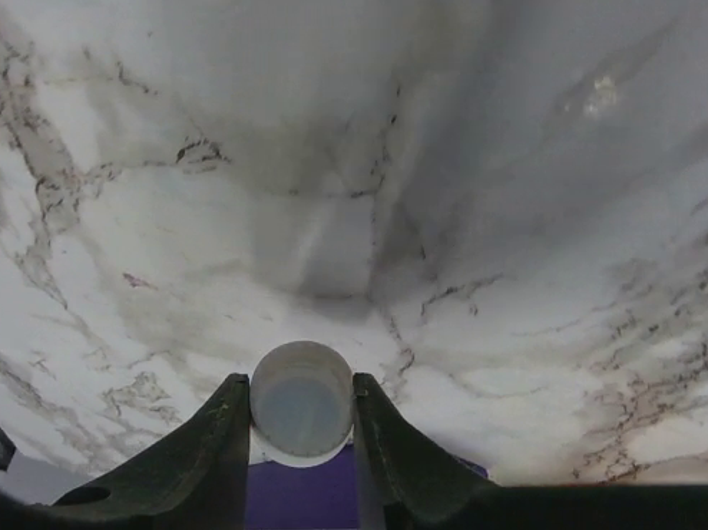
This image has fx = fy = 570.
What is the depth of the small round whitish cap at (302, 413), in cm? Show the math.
Physical span ≈ 3.3 cm
Edge pixels: (302, 341), (302, 466)
Span in pixels = 466 - 341 = 125 px
Distance = focal length · physical span / span in pixels = 570 · 3.3 / 125 = 15.0 cm
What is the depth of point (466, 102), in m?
0.095
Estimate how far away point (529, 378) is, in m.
0.172
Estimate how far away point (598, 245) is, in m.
0.117
